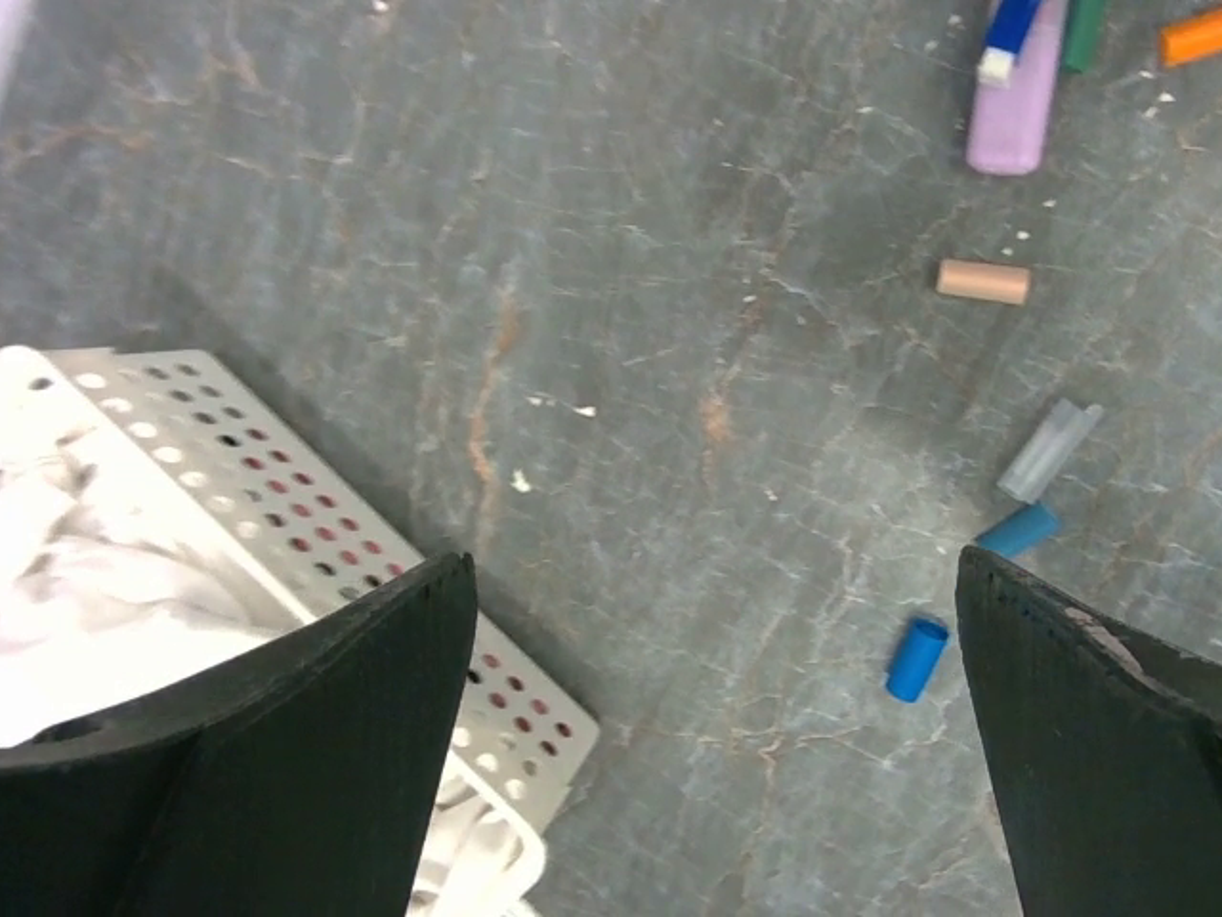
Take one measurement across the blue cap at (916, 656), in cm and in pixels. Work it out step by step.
Real span ≈ 3.4 cm
Edges: (899, 697), (933, 620)
Apparent span = √((933 − 899)² + (697 − 620)²) = 84 px
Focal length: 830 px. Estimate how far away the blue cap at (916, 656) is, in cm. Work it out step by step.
Distance from the camera = focal length × real span / apparent span = 830 × 3.4 / 84 = 33.6 cm
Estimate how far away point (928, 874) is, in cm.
36.0
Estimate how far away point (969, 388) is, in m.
0.31
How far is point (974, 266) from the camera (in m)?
0.29
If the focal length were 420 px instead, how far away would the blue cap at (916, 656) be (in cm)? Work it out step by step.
Distance from the camera = focal length × real span / apparent span = 420 × 3.4 / 84 = 17.0 cm
